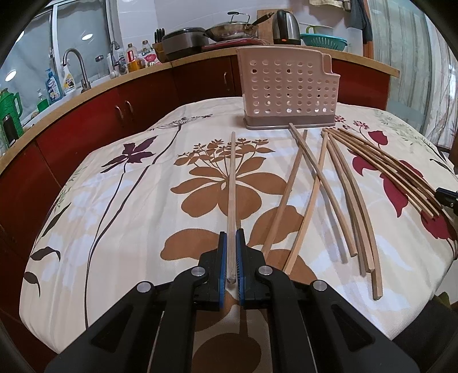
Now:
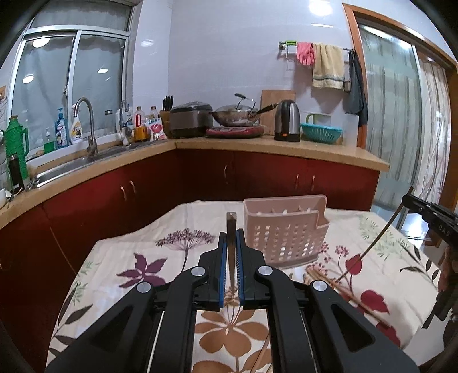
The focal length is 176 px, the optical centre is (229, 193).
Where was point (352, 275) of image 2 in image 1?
[379, 144]
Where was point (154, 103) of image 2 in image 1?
[145, 38]
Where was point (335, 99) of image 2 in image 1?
[335, 17]
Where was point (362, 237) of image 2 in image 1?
[380, 122]
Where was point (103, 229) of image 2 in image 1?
hidden
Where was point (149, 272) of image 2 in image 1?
[137, 151]
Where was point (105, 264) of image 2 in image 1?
[92, 164]
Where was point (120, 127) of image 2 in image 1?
[113, 67]
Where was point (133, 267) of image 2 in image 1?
[120, 154]
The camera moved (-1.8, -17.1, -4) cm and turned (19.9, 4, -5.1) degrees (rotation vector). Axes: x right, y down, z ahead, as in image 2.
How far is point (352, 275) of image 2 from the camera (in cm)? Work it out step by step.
Same point in image 1: (379, 144)
Lens distortion: too large to triangulate
Depth ≈ 30.0 cm
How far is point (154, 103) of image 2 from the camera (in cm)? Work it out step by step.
Same point in image 1: (145, 38)
Lens distortion: too large to triangulate
Depth ≈ 135.6 cm
